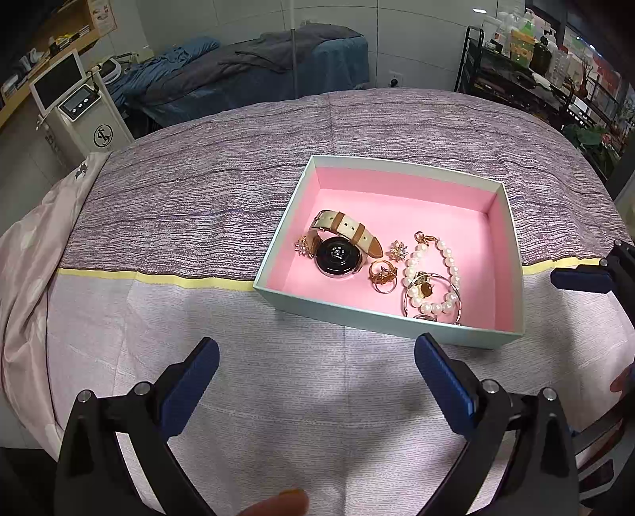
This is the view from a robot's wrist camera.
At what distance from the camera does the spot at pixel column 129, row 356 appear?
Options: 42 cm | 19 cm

19 cm

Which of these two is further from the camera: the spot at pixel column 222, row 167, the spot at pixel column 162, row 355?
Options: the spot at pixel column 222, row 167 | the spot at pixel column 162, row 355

the spot at pixel column 222, row 167

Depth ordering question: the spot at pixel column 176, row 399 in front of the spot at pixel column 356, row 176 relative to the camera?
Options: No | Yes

Yes

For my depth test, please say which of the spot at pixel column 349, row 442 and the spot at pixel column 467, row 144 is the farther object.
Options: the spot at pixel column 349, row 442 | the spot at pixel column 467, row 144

the spot at pixel column 467, row 144

